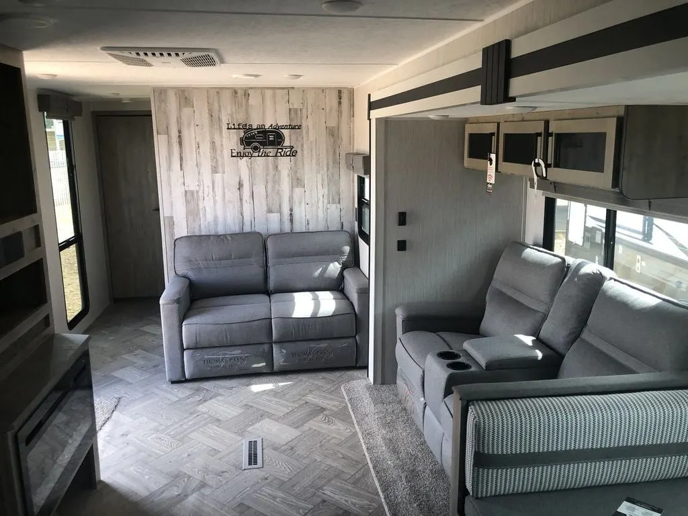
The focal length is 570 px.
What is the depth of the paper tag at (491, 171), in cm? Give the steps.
Opposite edges: (491, 153), (490, 194)
Physical size ≈ 23.2 cm
Apparent size = √((491 − 490)² + (194 − 153)²) = 41 px
Depth = focal length × physical size / apparent size = 570 × 23.2 / 41 = 322.5 cm
